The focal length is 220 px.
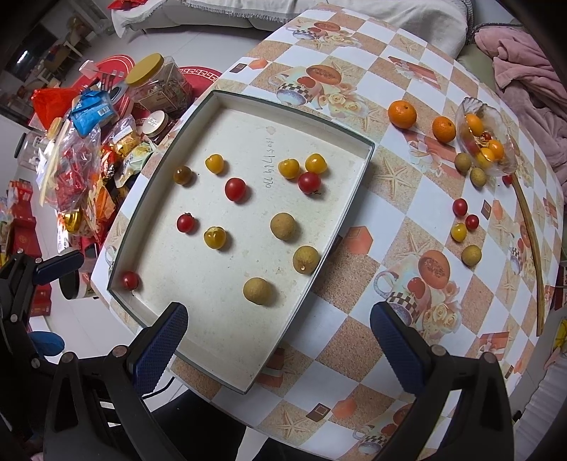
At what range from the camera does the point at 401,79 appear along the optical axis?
0.758ft

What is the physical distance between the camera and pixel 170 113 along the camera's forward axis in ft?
1.485

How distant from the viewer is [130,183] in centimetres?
39.1

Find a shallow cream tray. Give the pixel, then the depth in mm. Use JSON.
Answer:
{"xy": [212, 319], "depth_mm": 225}

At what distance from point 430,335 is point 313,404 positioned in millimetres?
164

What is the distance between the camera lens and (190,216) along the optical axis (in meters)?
0.225

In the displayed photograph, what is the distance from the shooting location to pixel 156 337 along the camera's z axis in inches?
3.04

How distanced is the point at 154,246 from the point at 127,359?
0.684 ft

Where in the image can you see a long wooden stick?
[533,241]

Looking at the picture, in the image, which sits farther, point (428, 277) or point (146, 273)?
point (146, 273)

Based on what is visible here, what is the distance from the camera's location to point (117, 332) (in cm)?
85.9

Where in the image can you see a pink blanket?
[524, 71]

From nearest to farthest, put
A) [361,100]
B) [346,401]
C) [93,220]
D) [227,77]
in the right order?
[346,401] < [361,100] < [227,77] < [93,220]

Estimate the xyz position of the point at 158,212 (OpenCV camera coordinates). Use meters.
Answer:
(-0.152, -0.037, 0.246)

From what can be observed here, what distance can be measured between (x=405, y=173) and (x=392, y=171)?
0.019m

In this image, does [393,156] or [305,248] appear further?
[393,156]

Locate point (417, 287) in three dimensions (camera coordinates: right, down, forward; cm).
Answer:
(15.9, 5.1, 20.8)

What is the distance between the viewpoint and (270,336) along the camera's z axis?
0.218 metres

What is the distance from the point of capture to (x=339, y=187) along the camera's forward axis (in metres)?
0.226

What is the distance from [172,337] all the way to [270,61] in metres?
0.373
